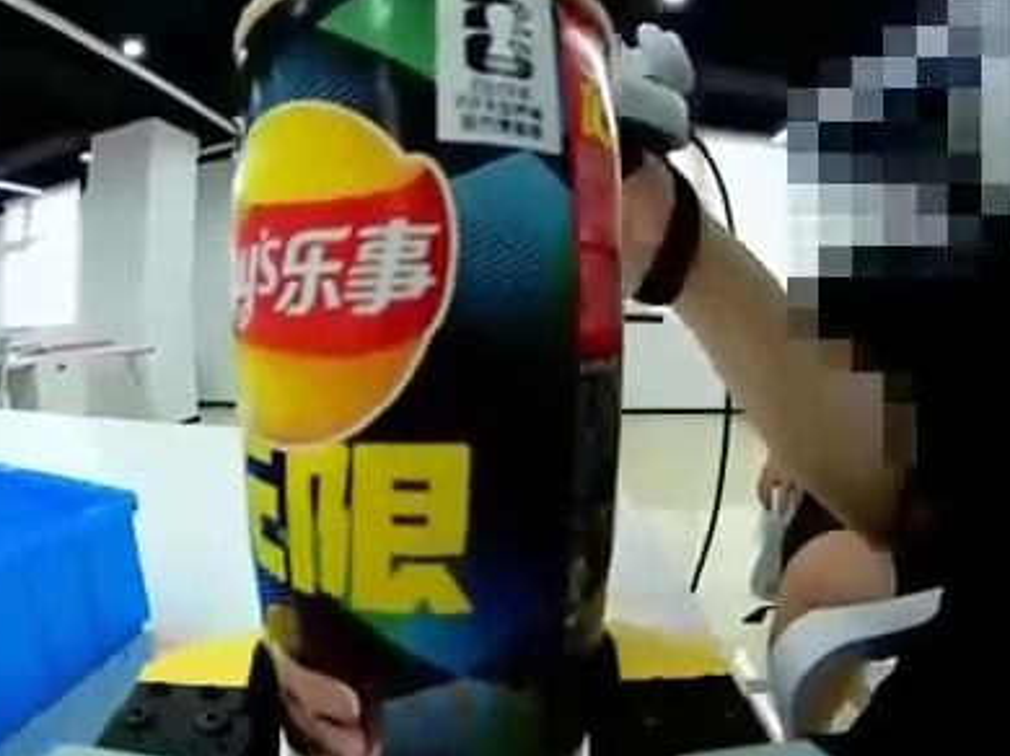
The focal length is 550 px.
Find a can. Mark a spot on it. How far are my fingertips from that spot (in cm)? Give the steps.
Where the fingertips would meet: pixel (422, 585), depth ~ 12.4 cm
Can: pixel (428, 260), depth ~ 6.3 cm
Forward = object depth - fingertip depth = 6.3 - 12.4 = -6.1 cm
Right of the fingertips ~ 0.2 cm
Down from the fingertips ~ -6.4 cm
Straight-line distance = sqrt(forward**2 + right**2 + down**2) = sqrt((-6.1)**2 + 0.2**2 + (-6.4)**2) = 8.8 cm
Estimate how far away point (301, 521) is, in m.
0.070
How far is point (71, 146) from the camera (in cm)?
406.8
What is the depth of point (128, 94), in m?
3.487
